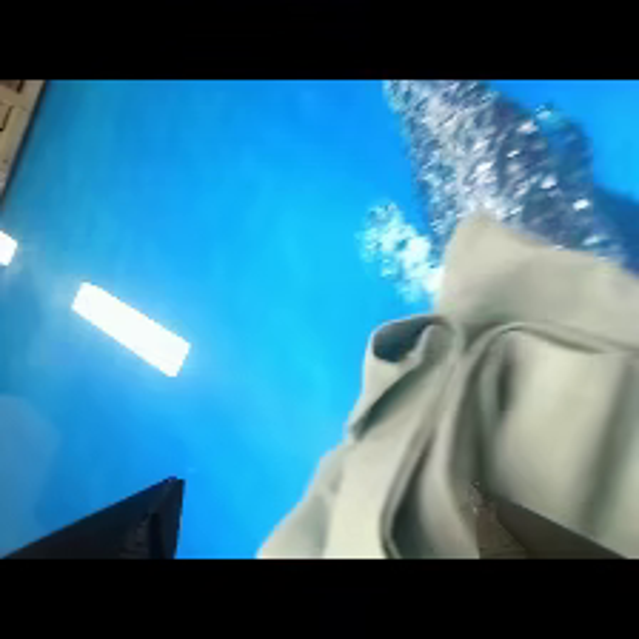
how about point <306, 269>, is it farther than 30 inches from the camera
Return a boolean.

False

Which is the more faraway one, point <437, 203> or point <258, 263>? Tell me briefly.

Measured from the camera, the farther of point <437, 203> and point <258, 263> is point <258, 263>.

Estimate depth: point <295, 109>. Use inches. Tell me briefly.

Point <295, 109> is at a depth of 17.2 inches.

